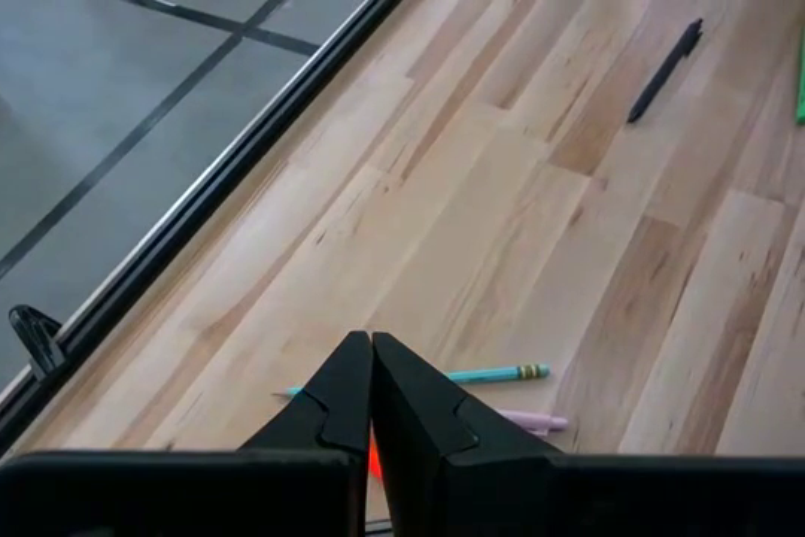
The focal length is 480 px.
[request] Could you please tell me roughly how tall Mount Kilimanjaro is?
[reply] About 5,895 metres above sea level
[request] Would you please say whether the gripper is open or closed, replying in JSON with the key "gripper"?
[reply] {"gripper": "closed"}
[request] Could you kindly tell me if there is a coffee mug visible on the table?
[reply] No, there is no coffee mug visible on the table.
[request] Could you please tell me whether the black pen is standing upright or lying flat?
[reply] The black pen is lying flat on the wooden surface.
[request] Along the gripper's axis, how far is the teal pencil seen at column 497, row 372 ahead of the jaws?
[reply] About 7.4 inches
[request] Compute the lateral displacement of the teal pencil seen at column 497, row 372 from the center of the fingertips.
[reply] Right by 4.0 inches
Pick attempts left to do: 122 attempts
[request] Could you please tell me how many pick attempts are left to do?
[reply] There are 122 pick attempts left to do.
